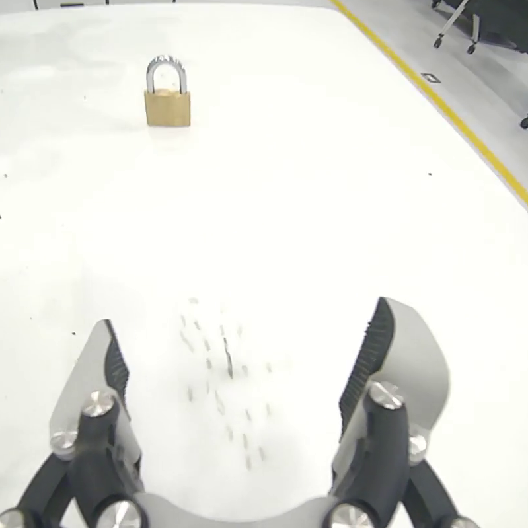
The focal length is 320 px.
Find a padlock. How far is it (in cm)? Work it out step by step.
Pixel: (166, 106)
Edges: (144, 91), (189, 91)
Apparent span = 189 - 144 = 45 px
Actual span ≈ 4.3 cm
Depth = focal length · actual span / apparent span = 320 · 4.3 / 45 = 30.6 cm
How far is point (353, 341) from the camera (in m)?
0.24
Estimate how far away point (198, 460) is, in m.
0.19
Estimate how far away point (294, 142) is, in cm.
33.8
